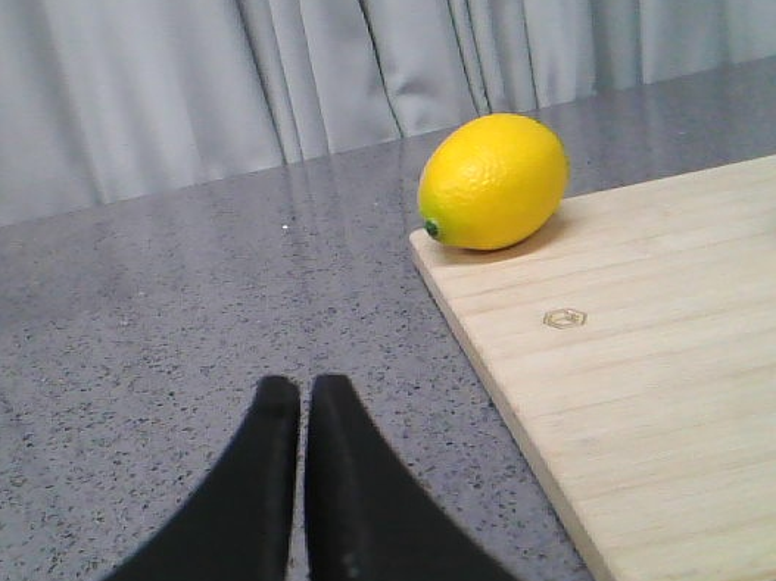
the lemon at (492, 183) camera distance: 35.3 cm
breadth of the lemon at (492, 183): 7.4 cm
